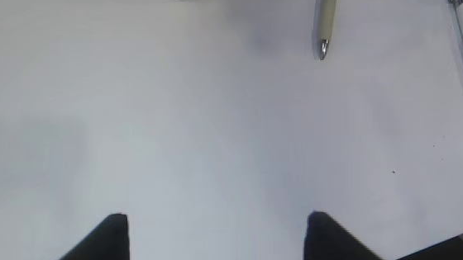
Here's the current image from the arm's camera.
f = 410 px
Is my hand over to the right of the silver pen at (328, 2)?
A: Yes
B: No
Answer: B
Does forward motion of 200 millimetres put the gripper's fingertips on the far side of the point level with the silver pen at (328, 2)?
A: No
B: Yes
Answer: A
